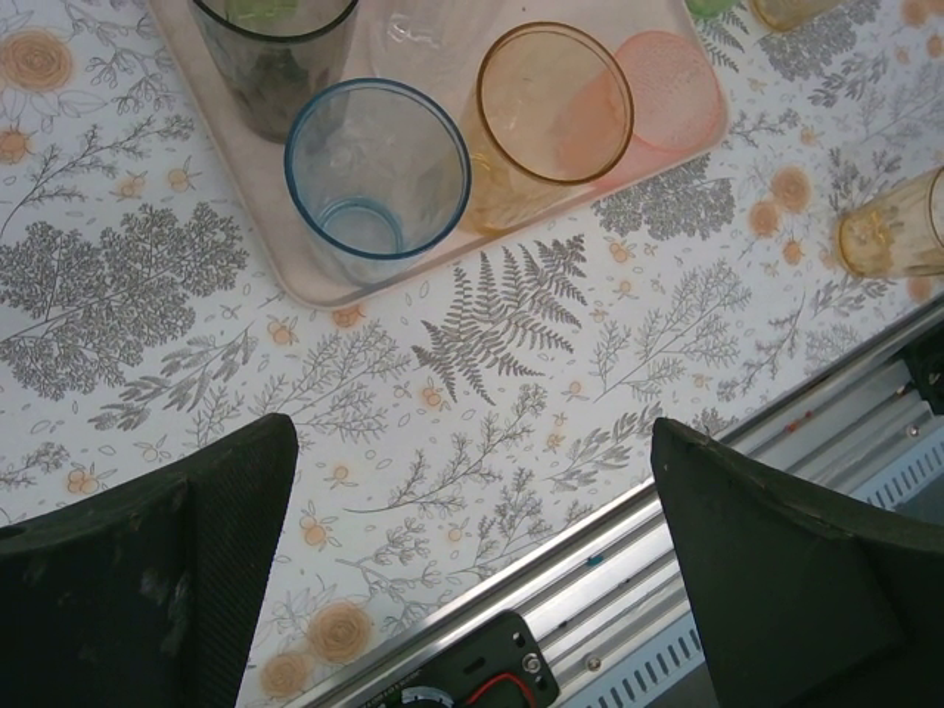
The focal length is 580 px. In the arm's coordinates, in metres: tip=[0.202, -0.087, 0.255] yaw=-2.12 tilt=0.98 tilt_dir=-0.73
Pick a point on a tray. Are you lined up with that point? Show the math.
Tray: at (310, 291)
Where the gripper would land if lowered vertically: (383, 416)
Gap right in the picture ≈ -0.049 m
Gap up in the picture ≈ 0.082 m
Picture right, in the arm's axes = (cos(yaw), sin(yaw)) = (cos(-2.12), sin(-2.12)) = (-0.522, -0.853)
Picture up, in the arm's axes = (-sin(yaw), cos(yaw)) = (0.853, -0.522)
Move = gap right × picture right + gap up × picture up = -0.049 × (-0.522, -0.853) + 0.082 × (0.853, -0.522) = (0.096, -0.001) m
New position = tip + move = (0.202, -0.087) + (0.096, -0.001) = (0.298, -0.088) m
Distance to move = √(0.096² + (-0.001)²) = 0.096 m
Lined up (within 0.02 m)? 0.096 ≥ 0.02, so no
